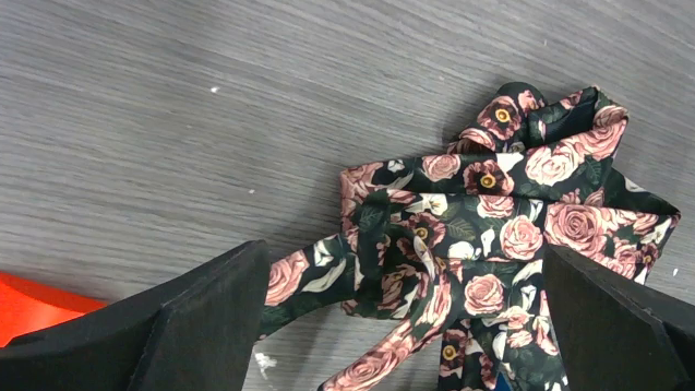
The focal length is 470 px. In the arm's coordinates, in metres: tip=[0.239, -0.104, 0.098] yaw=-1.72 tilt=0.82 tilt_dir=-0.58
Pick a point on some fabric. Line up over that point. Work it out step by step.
Fabric: pixel (455, 215)
Going straight down, the gripper lands at: (343, 219)
Error right in the image ≈ 0.049 m
Error up in the image ≈ 0.000 m
Image right, in the arm's axes = (cos(yaw), sin(yaw)) = (cos(-1.72), sin(-1.72)) = (-0.149, -0.989)
Image up, in the arm's axes = (-sin(yaw), cos(yaw)) = (0.989, -0.149)
Move = error right × image right + error up × image up = 0.049 × (-0.149, -0.989) + 0.000 × (0.989, -0.149) = (-0.007, -0.048) m
Goal = tip + move = (0.239, -0.104) + (-0.007, -0.048) = (0.232, -0.152) m
Length of the move = √((-0.007)² + (-0.048)²) = 0.049 m
Lined up before moving (within 0.02 m)? 0.049 ≥ 0.02, so no
